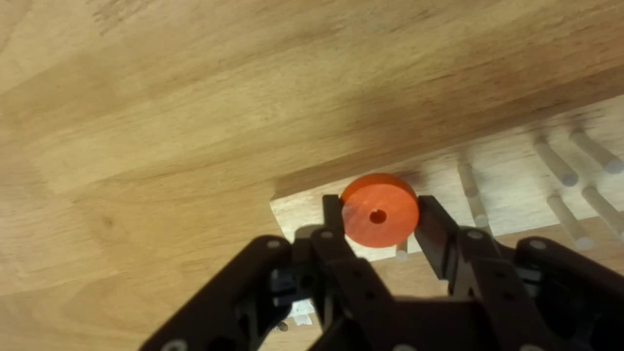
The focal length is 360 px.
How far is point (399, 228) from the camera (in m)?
0.16
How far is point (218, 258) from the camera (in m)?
0.26
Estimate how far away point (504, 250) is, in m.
0.12
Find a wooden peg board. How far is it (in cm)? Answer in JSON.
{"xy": [516, 182], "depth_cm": 17.0}
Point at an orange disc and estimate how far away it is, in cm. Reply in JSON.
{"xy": [380, 208], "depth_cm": 15.8}
